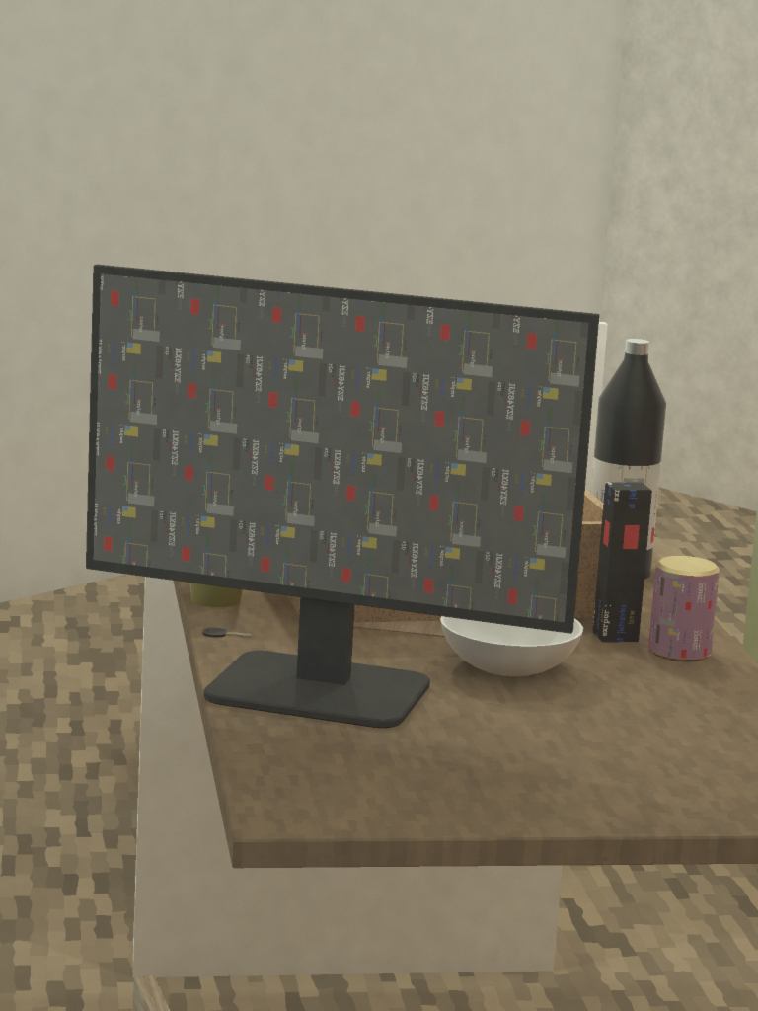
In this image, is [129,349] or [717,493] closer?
[129,349]

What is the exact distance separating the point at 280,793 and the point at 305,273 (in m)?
3.882

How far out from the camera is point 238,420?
2.383 meters

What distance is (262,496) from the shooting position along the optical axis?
94.34 inches

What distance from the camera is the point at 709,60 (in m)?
6.546

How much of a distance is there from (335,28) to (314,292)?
3.630 m

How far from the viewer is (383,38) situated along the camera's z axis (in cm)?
595.7

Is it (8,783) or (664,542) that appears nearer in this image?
(8,783)

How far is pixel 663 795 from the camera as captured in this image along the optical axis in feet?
7.218

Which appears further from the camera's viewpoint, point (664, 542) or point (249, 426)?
point (664, 542)

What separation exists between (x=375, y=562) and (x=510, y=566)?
0.147 m

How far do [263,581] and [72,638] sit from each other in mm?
2801

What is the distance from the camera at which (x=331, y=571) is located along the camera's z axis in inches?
94.31

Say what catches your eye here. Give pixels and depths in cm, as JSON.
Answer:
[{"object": "monitor", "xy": [339, 464], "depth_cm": 236.5}, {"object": "bowl", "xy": [509, 656], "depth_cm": 247.4}]

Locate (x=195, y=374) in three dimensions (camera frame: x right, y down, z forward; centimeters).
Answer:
(-19.5, -14.0, 238.4)

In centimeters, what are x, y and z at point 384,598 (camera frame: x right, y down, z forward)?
(0.6, 10.0, 238.7)

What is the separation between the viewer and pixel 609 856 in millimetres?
2093

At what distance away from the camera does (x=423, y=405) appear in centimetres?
232.6
